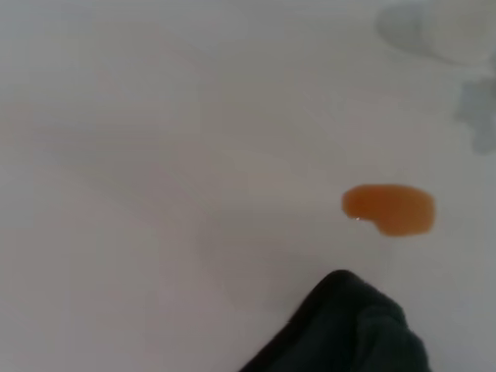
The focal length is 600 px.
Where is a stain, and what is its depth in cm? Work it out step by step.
Pixel: (401, 211)
Edge pixels: (344, 210), (434, 210)
Span in the image = 434 - 344 = 90 px
Actual span: about 4.9 cm
Distance from the camera = focal length * actual span / span in the image = 600 * 4.9 / 90 = 32.7 cm
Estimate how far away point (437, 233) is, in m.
0.31
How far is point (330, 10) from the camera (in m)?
0.45
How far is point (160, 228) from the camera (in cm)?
30.8
